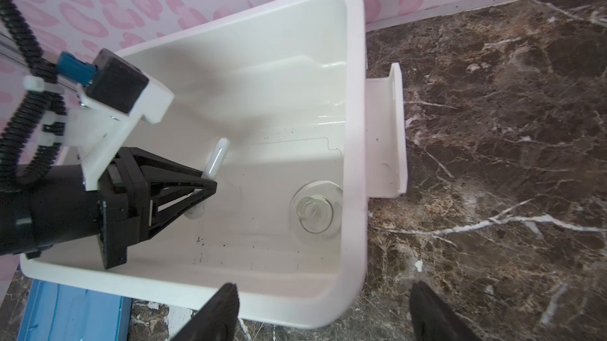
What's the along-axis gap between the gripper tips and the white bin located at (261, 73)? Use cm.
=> 22.5
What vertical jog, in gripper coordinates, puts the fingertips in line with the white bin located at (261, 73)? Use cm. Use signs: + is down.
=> -5.8
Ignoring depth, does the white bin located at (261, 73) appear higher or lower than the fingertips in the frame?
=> higher
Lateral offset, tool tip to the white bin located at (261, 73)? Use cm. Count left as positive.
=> 6.7
